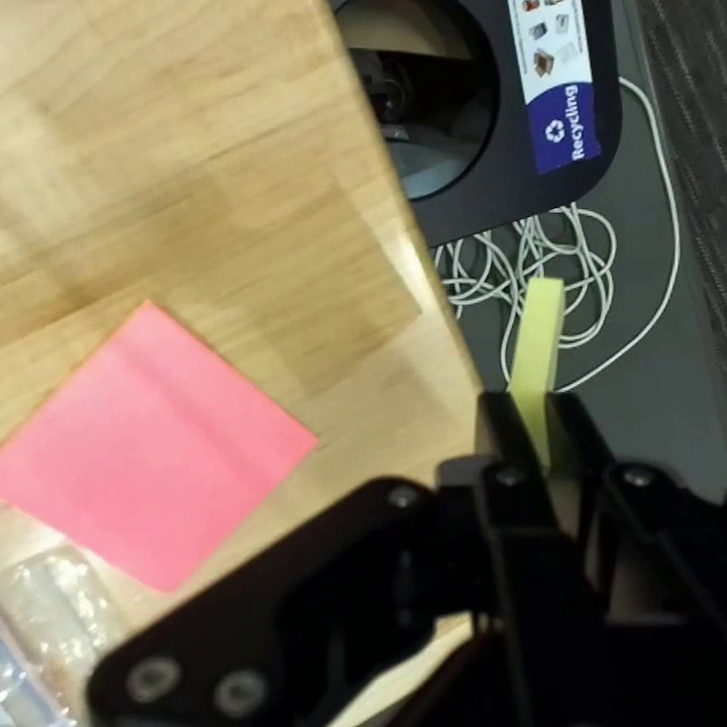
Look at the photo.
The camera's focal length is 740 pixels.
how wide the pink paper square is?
7.8 centimetres.

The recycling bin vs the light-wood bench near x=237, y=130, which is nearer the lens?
The light-wood bench.

